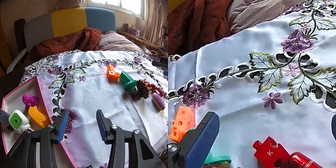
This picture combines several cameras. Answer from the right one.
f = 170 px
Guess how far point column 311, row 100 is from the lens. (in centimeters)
21.2 cm
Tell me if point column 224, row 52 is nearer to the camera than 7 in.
no
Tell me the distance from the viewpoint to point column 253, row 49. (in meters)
0.313 m
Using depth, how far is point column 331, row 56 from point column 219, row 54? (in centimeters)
22.1 cm
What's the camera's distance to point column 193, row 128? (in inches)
9.6 in
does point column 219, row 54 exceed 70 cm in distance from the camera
no
